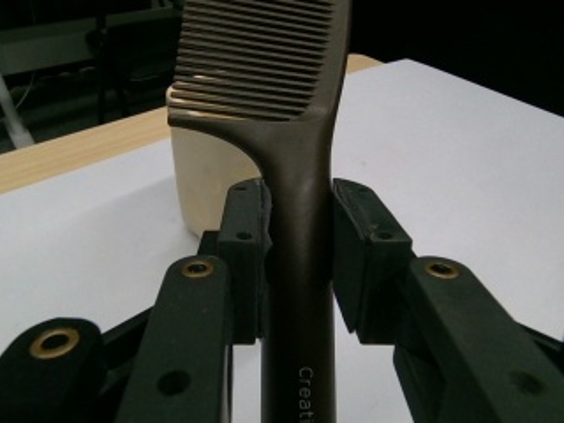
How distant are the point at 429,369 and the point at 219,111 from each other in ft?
0.26

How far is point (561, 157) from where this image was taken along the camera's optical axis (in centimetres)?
41.3

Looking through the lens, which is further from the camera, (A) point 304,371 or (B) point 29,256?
(B) point 29,256

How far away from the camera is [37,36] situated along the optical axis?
134.6 cm

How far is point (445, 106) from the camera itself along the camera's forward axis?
0.48m

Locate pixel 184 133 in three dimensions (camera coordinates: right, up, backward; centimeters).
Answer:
(-5.7, 4.6, -22.2)

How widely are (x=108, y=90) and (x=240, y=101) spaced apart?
6.133 feet

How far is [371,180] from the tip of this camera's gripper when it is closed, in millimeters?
256

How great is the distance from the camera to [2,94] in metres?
1.34

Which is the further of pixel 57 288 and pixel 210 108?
pixel 57 288

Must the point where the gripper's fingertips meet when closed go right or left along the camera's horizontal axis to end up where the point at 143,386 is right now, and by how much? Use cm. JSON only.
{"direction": "left", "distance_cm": 2.4}

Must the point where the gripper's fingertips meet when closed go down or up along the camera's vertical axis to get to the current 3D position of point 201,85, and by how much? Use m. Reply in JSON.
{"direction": "up", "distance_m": 0.037}

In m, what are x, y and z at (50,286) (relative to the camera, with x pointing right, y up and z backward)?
(-0.151, -0.049, -0.243)

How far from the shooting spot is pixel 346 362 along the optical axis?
8.78 inches

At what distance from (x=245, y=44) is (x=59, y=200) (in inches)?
10.49

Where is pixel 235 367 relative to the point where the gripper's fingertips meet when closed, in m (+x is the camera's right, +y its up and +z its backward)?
(-0.033, -0.086, -0.103)

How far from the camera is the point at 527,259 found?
0.973ft

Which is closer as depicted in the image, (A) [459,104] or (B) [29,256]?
(B) [29,256]

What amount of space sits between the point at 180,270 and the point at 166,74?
1.11m

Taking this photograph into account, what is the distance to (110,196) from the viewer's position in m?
0.32

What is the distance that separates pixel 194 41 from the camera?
10.7cm

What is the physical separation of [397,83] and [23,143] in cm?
144.6

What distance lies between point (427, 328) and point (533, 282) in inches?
10.57

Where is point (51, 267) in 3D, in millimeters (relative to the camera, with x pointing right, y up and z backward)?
(-157, -38, -255)

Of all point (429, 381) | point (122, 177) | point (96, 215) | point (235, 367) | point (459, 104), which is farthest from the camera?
point (459, 104)

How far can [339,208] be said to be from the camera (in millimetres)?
98

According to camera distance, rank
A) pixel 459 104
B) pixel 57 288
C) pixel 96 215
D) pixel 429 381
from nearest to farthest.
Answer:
1. pixel 429 381
2. pixel 57 288
3. pixel 96 215
4. pixel 459 104
